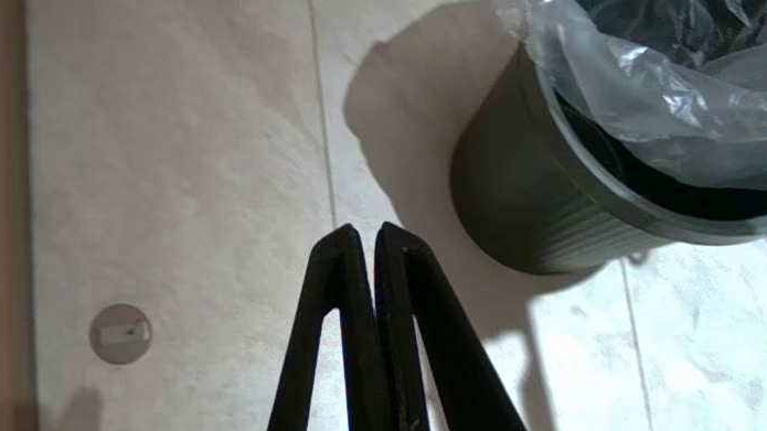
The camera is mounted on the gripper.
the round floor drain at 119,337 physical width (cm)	5.8
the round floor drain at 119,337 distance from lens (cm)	70.1
